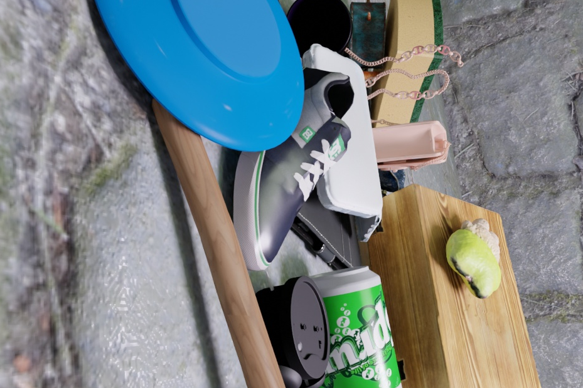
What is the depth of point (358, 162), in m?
0.658
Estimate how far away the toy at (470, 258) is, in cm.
74.9
